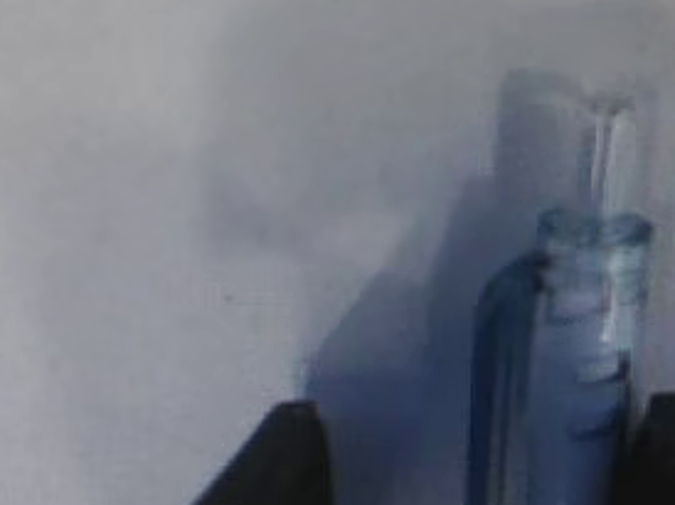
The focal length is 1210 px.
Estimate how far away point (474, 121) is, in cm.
11.5
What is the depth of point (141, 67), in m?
0.114
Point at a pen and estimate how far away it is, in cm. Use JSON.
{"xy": [557, 336], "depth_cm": 11.1}
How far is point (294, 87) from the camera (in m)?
0.114
